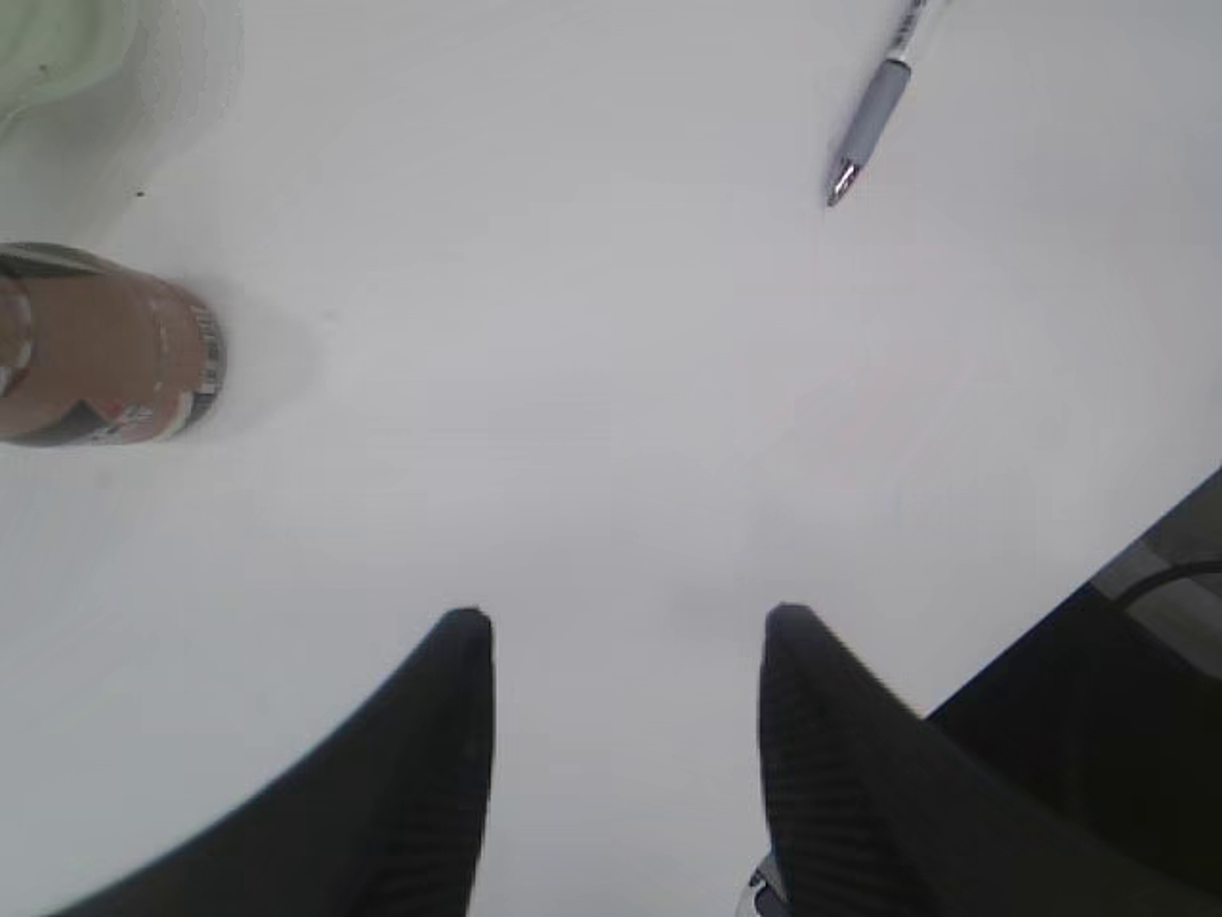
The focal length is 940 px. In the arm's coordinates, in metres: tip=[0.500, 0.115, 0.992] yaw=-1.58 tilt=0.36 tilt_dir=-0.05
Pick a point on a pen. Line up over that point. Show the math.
Pen: at (888, 85)
Spot straight below the gripper: (610, 506)
Gap right in the image ~ 0.100 m
Gap up in the image ~ 0.155 m
Image right, in the arm's axes = (cos(yaw), sin(yaw)) = (cos(-1.58), sin(-1.58)) = (-0.009, -1.000)
Image up, in the arm's axes = (-sin(yaw), cos(yaw)) = (1.000, -0.009)
Move = gap right * image right + gap up * image up = 0.100 * (-0.009, -1.000) + 0.155 * (1.000, -0.009) = (0.154, -0.101) m
Goal = tip + move = (0.500, 0.115) + (0.154, -0.101) = (0.654, 0.014) m
Length of the move = sqrt(0.154**2 + (-0.101)**2) = 0.184 m
Lined up before the move (within 0.02 m)? 0.184 >= 0.02, so no
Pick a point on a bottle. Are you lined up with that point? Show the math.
Bottle: at (111, 354)
Spot straight below the gripper: (610, 506)
Gap right in the image ~ -0.139 m
Gap up in the image ~ 0.049 m
Image right, in the arm's axes = (cos(yaw), sin(yaw)) = (cos(-1.58), sin(-1.58)) = (-0.009, -1.000)
Image up, in the arm's axes = (-sin(yaw), cos(yaw)) = (1.000, -0.009)
Move = gap right * image right + gap up * image up = -0.139 * (-0.009, -1.000) + 0.049 * (1.000, -0.009) = (0.050, 0.139) m
Goal = tip + move = (0.500, 0.115) + (0.050, 0.139) = (0.550, 0.254) m
Length of the move = sqrt(0.050**2 + 0.139**2) = 0.148 m
Lined up (within 0.02 m)? 0.148 >= 0.02, so no
